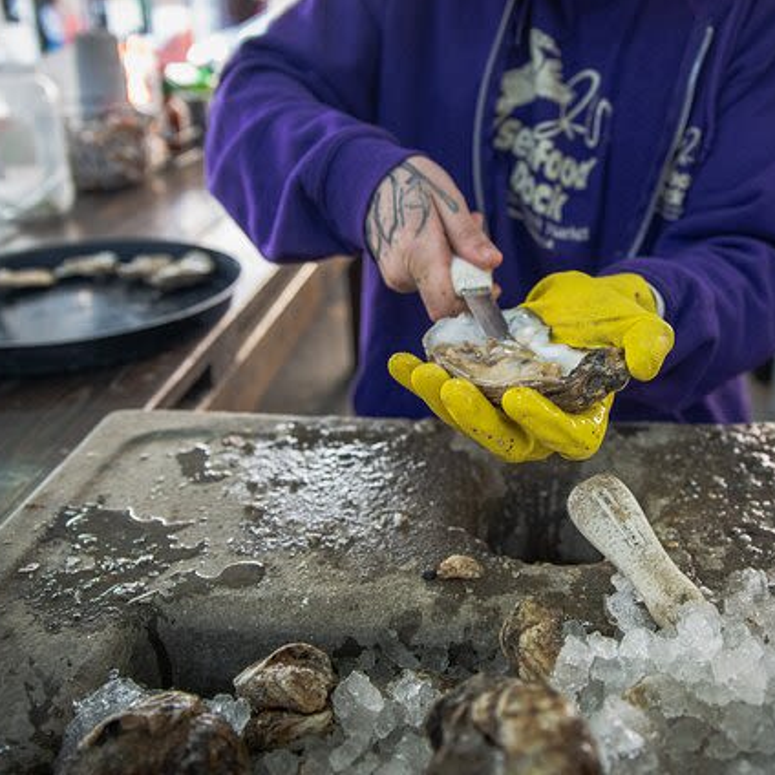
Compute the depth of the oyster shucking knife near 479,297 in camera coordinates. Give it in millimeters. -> Roughly 786 mm from the viewpoint.
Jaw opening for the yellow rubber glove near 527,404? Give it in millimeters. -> roughly 106 mm
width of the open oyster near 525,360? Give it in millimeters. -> Something like 64 mm.
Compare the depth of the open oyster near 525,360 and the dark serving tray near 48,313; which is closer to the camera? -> The open oyster is the nearer one.
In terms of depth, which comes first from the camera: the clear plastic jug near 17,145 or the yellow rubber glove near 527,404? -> The nearer one is the yellow rubber glove.
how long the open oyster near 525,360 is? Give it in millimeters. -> Roughly 140 mm at its longest.
